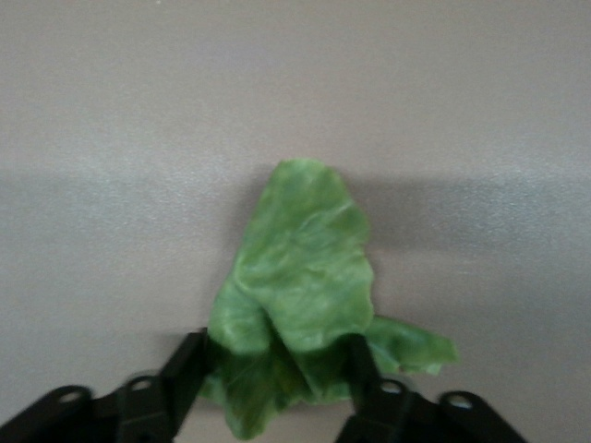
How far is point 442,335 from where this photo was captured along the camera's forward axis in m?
0.15

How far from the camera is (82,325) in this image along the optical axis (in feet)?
0.50

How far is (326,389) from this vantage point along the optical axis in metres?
0.14

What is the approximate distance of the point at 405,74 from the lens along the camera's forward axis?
0.15 metres

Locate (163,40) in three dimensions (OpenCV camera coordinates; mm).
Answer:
(-55, -76, 146)

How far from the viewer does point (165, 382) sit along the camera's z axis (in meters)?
0.12

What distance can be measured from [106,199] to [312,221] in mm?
87

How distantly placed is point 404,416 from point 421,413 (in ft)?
0.04

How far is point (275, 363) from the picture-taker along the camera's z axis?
138 mm

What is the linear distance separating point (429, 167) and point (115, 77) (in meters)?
0.14

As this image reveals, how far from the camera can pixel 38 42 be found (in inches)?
5.75

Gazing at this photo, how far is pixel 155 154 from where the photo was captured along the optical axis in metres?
0.15

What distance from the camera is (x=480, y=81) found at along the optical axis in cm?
14.7

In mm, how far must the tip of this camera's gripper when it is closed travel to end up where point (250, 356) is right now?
34

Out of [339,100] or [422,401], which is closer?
[422,401]

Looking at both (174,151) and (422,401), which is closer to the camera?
(422,401)

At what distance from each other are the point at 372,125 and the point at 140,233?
0.11 metres

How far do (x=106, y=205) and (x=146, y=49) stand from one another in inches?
2.62

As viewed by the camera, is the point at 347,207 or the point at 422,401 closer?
the point at 422,401

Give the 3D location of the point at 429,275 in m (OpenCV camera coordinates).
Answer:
(0.056, 0.021, 0.151)

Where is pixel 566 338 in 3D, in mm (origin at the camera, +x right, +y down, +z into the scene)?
(115, 48, 152)

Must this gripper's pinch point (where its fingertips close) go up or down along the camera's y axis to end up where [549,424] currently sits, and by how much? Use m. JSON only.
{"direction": "down", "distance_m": 0.024}

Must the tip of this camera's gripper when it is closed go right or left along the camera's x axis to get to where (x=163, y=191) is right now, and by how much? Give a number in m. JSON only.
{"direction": "left", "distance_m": 0.046}

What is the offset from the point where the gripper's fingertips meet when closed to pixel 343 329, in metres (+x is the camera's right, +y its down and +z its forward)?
(0.027, -0.023, -0.029)
